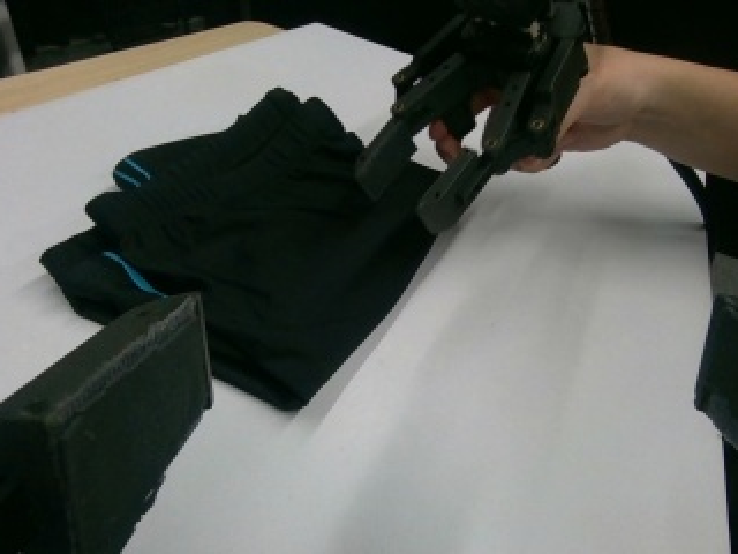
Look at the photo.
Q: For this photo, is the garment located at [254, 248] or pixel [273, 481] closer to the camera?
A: Pixel [273, 481]
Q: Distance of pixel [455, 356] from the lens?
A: 26.2 cm
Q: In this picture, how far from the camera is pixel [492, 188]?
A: 40.1 cm
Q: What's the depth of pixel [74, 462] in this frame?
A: 5.6 cm
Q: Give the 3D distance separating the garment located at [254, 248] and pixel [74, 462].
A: 23.1 cm
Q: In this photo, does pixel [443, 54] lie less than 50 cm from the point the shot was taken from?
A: Yes
